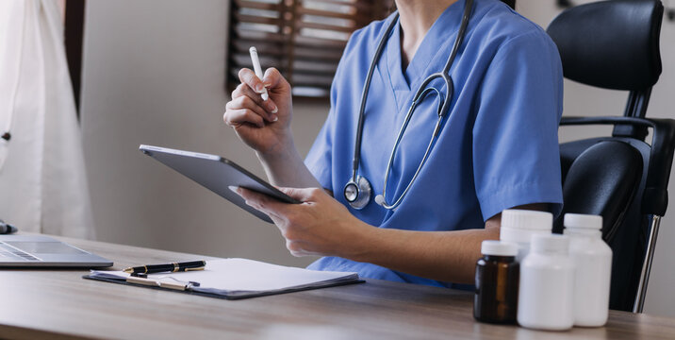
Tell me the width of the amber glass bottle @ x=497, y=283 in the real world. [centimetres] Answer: I'd estimate 4.0 centimetres.
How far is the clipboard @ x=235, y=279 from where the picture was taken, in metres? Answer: I'd estimate 1.294 metres.
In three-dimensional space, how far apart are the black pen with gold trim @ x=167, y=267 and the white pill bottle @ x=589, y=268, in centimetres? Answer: Somewhere around 47.5 centimetres.
